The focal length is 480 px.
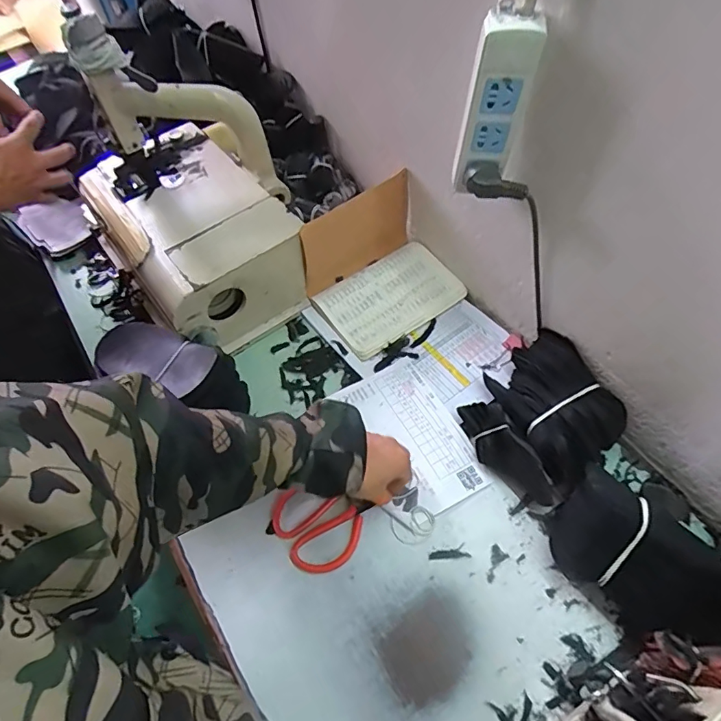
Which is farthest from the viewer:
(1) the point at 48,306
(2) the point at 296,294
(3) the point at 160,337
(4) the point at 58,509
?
(1) the point at 48,306

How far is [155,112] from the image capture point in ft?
2.073

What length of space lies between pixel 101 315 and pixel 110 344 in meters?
0.206

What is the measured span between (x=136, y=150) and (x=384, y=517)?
1.975 feet

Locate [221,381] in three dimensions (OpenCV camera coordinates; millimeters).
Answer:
(-177, 28, 598)

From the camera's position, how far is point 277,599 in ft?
1.763

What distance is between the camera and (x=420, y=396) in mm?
662

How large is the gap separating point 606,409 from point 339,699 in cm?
43.5

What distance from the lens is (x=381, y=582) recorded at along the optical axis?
54.4cm

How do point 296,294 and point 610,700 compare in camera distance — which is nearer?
point 610,700

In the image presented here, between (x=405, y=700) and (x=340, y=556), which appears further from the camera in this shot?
(x=340, y=556)

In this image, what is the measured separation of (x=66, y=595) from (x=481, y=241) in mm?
612

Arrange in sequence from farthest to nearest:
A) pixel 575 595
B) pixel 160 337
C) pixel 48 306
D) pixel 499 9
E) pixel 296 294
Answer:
pixel 48 306 > pixel 296 294 > pixel 160 337 > pixel 575 595 > pixel 499 9

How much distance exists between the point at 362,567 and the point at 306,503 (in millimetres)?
101

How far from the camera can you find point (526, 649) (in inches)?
19.94

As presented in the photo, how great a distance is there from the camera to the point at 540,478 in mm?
561

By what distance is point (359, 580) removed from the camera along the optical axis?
1.792 feet

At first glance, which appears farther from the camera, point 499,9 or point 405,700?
point 405,700

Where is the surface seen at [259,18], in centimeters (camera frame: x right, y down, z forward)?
(-16.6, -55.2, 80.2)

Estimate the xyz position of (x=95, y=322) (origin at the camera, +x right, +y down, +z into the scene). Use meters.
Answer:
(-0.430, -0.061, 0.756)

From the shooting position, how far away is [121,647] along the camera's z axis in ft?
1.002

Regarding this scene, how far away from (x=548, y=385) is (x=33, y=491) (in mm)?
553

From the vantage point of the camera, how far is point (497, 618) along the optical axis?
0.523m
